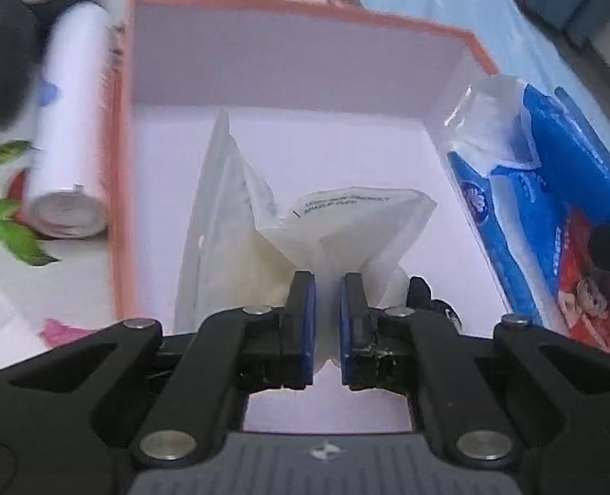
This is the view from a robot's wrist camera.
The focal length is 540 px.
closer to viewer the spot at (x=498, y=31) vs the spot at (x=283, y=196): the spot at (x=283, y=196)
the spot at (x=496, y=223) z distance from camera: 21 centimetres
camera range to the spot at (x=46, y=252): 34 centimetres
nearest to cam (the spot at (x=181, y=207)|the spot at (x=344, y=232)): the spot at (x=344, y=232)
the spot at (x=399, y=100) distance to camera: 50 centimetres
